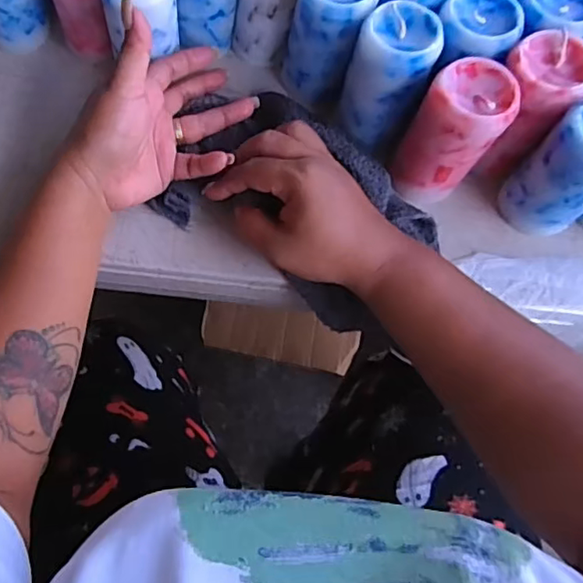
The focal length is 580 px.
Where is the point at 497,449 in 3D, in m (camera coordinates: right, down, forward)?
(0.111, 0.088, 0.360)

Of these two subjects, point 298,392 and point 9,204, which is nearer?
point 9,204

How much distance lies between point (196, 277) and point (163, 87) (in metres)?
0.139

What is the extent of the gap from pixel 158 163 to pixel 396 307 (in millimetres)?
184

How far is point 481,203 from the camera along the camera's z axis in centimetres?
45.0

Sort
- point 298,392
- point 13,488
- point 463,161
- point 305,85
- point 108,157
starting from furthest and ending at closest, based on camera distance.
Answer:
point 298,392
point 305,85
point 463,161
point 108,157
point 13,488

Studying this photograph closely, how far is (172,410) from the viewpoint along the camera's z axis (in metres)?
0.553

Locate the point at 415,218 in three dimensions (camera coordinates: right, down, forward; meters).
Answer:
(0.080, -0.051, 0.420)

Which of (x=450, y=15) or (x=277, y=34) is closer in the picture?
(x=450, y=15)

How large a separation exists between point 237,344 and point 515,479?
23.96 inches

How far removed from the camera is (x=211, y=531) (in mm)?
264

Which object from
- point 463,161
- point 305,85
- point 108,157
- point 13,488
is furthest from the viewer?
point 305,85

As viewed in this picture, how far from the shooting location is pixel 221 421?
3.679 ft

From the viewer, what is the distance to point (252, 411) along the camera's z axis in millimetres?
1136

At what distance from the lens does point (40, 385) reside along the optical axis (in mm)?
321

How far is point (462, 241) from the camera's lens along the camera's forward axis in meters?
0.438

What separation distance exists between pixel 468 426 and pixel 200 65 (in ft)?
0.993

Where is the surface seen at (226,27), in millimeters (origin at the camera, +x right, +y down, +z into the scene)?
(-53, -206, 442)

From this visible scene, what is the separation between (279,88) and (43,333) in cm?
27.1

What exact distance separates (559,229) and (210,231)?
242 millimetres

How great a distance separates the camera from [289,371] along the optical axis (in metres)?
1.146

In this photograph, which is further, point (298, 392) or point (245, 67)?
point (298, 392)

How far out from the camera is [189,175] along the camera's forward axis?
0.395 meters
